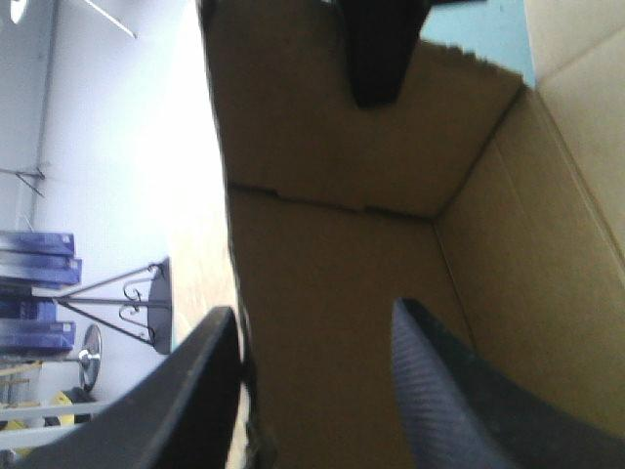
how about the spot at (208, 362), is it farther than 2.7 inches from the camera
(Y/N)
Y
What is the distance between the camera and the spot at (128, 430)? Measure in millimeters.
approximately 68 millimeters
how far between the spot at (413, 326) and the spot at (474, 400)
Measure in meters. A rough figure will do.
approximately 0.03 meters
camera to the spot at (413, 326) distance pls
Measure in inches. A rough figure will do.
approximately 4 inches
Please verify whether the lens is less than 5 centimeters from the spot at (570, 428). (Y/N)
N
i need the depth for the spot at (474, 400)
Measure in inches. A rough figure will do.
approximately 3 inches
